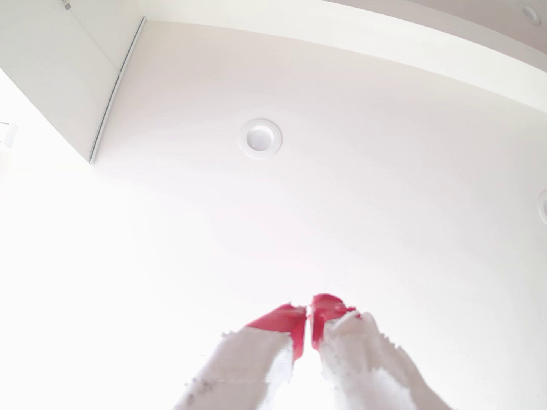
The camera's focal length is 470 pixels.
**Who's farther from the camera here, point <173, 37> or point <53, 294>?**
Point <173, 37>.

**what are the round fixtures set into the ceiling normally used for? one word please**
lighting

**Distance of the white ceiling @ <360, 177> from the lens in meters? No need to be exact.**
0.98 meters.

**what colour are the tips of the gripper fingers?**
the tips are a pinkish red.

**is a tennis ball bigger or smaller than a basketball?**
a tennis ball is a lot smaller than a basketball.

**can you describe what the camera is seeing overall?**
the camera is pointing up at a plain, very bright ceiling with a couple of round recessed fixtures in it. a flat pale panel with a thin dark edge sits in the upper left corner. the two gripper fingers poke in from the bottom of the view.

